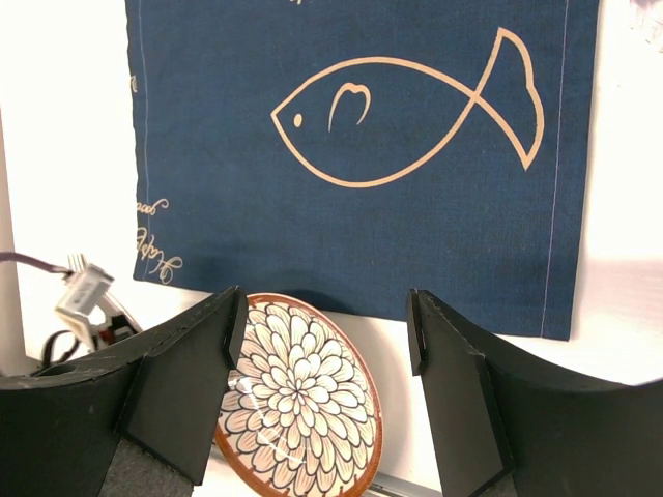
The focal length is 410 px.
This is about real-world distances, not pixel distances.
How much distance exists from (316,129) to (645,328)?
0.287m

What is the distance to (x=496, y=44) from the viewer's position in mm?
284

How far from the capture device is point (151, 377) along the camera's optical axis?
82 millimetres

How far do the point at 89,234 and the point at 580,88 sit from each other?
581 millimetres

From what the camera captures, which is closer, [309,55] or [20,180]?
[309,55]

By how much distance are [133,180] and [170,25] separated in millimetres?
182

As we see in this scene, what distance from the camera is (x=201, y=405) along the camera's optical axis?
0.365 feet

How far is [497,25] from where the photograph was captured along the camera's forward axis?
0.283 m

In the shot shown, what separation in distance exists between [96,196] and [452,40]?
47.5cm

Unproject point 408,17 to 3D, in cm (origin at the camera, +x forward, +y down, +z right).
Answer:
(31.3, -17.7, 5.3)

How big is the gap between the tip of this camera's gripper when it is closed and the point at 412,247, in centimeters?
19.1

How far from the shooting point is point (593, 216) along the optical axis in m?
0.268

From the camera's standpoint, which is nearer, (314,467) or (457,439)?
(457,439)

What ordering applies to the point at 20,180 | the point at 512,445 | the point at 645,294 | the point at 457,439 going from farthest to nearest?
the point at 20,180
the point at 645,294
the point at 457,439
the point at 512,445

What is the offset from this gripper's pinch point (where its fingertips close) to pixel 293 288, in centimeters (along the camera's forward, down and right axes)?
(24.0, 2.2, -3.9)

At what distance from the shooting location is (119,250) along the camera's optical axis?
1.703ft

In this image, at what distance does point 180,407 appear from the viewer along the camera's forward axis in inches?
3.80

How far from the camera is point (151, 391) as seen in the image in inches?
3.25

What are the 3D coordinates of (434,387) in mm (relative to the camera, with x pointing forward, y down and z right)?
(114, 40, 26)

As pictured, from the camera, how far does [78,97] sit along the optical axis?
0.530 m

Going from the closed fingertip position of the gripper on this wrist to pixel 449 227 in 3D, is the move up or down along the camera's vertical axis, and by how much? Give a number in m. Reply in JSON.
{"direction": "up", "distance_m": 0.033}

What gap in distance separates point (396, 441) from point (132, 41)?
0.514 metres

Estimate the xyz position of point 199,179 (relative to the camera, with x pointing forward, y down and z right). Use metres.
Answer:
(0.435, -0.071, -0.151)

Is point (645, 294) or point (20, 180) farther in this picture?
point (20, 180)

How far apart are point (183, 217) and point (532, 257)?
0.354 meters

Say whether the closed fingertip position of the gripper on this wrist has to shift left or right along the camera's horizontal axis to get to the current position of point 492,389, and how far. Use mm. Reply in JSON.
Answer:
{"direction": "right", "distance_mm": 32}

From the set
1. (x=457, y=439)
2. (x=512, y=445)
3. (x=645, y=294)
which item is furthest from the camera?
(x=645, y=294)
